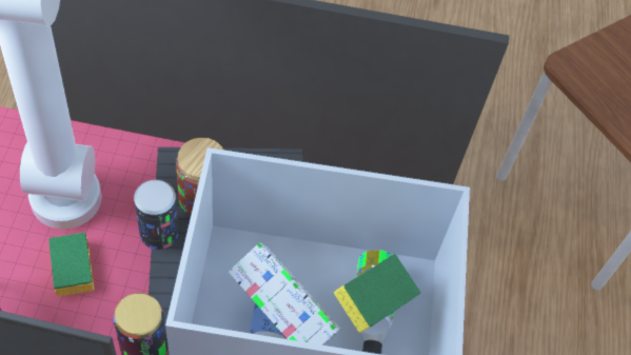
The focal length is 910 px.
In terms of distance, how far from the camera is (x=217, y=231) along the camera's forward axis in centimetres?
155.0

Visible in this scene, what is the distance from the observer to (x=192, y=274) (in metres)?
1.360

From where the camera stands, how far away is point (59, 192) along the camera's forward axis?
4.779 ft

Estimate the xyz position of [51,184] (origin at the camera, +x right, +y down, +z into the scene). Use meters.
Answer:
(-0.427, 0.011, 1.446)

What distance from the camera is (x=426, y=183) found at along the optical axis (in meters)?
1.378

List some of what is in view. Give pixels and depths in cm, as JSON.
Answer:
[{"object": "can", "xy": [156, 214], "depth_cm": 142.5}, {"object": "jar", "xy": [141, 334], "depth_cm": 127.3}, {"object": "sponge", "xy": [377, 293], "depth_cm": 131.2}]

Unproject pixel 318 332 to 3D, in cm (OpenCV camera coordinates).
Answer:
(0.5, 22.6, 132.0)

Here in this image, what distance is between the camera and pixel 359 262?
1431mm

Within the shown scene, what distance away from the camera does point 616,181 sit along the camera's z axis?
251.9cm

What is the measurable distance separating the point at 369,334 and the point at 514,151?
1087 millimetres

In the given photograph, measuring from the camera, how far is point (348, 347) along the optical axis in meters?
1.453

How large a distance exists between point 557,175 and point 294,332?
1394 millimetres

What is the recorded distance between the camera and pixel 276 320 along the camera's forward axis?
4.353 feet
